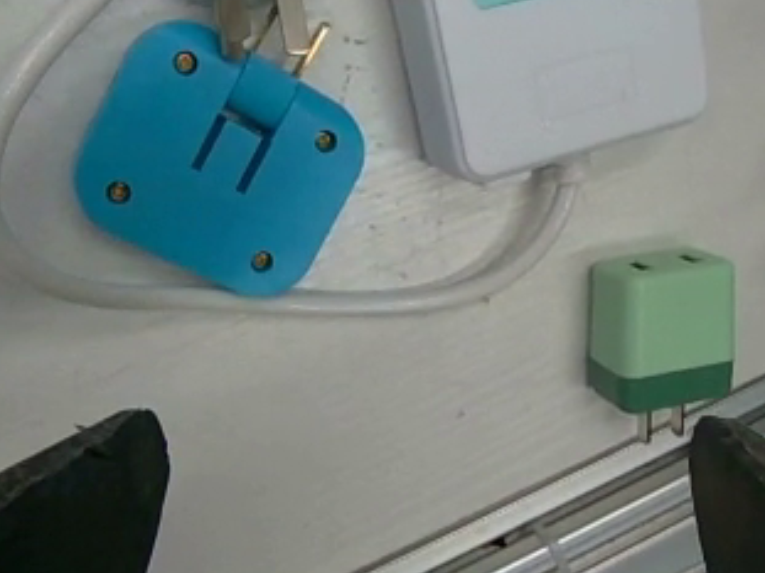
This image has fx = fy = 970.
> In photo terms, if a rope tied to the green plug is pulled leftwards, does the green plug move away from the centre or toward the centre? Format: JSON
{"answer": "toward the centre"}
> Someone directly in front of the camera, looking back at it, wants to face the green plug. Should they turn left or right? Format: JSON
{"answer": "left"}
